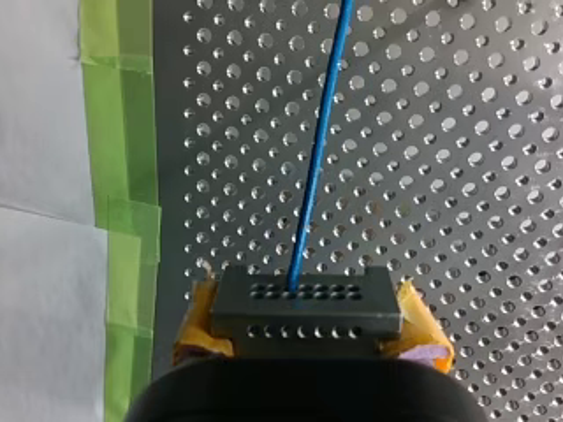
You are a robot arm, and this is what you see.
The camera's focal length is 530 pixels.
Looking through the camera, pixel column 347, row 146 is about 0.350 m away.
Looking through the camera, pixel column 217, row 259 is about 0.393 m away.
Looking through the camera, pixel column 109, row 206 is about 0.396 m away.
Looking through the camera, pixel column 328, row 141 is about 0.348 m away.
Looking through the camera, pixel column 113, row 164 is about 0.384 m away.
Looking through the camera, pixel column 289, row 220 is about 0.373 m away.
The depth at pixel column 141, row 21 is 0.348 m.
The vector from pixel column 113, row 164 to pixel column 141, row 21 has a length of 0.100 m.
